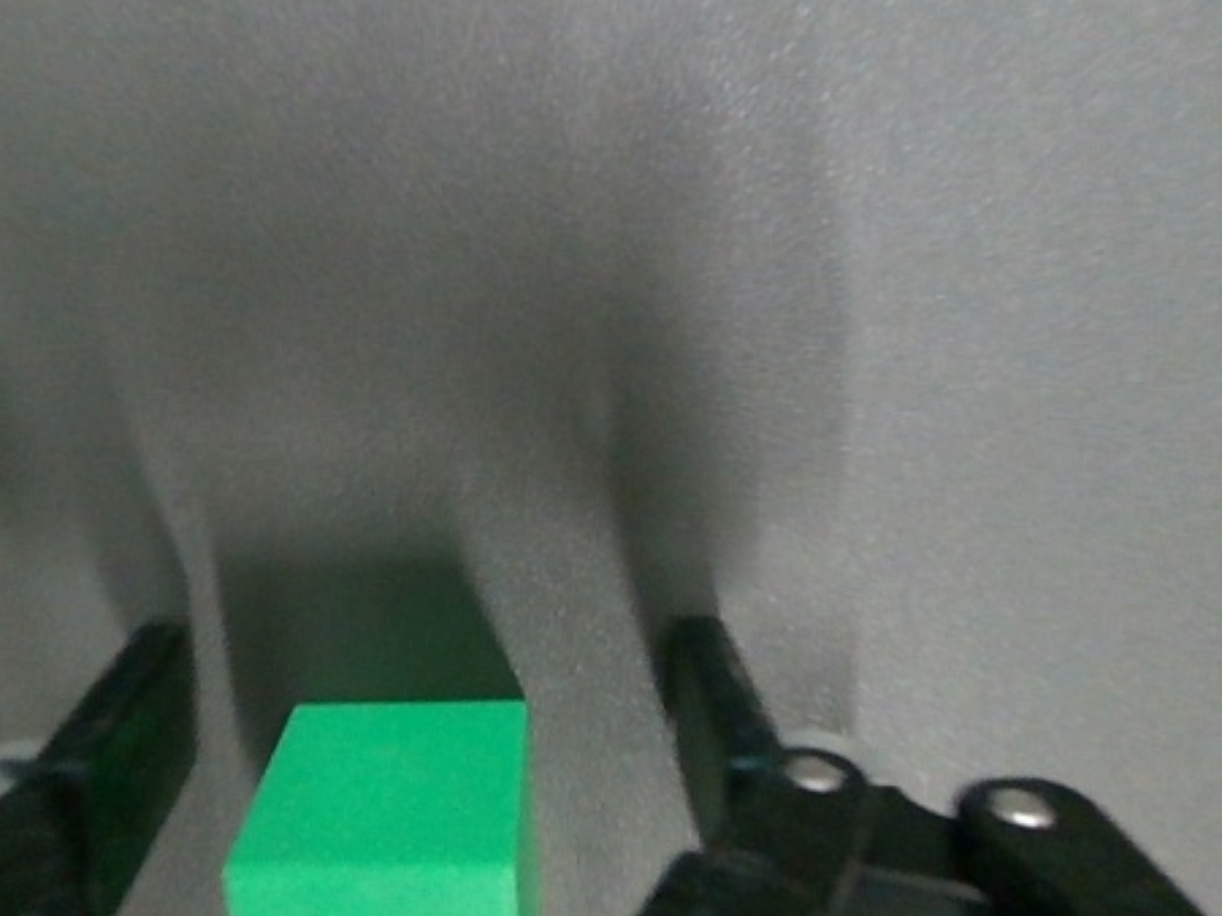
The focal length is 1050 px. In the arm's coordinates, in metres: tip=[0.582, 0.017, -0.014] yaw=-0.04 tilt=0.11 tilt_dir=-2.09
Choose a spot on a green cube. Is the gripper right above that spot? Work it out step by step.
Green cube: at (380, 825)
Going straight down, the gripper lands at: (435, 709)
Offset right in the picture ≈ -0.002 m
Offset up in the picture ≈ 0.008 m (as if seen from straight overhead; perspective puts the point's pixel below the landing spot)
Picture right, in the arm's axes = (cos(yaw), sin(yaw)) = (cos(-0.04), sin(-0.04)) = (0.999, -0.040)
Picture up, in the arm's axes = (-sin(yaw), cos(yaw)) = (0.040, 0.999)
Move = offset right × picture right + offset up × picture up = -0.002 × (0.999, -0.040) + 0.008 × (0.040, 0.999) = (-0.002, 0.008) m
New position = tip + move = (0.582, 0.017) + (-0.002, 0.008) = (0.580, 0.025) m
Distance to move = √((-0.002)² + 0.008²) = 0.008 m
Lined up (within 0.02 m)? 0.008 < 0.02, so yes
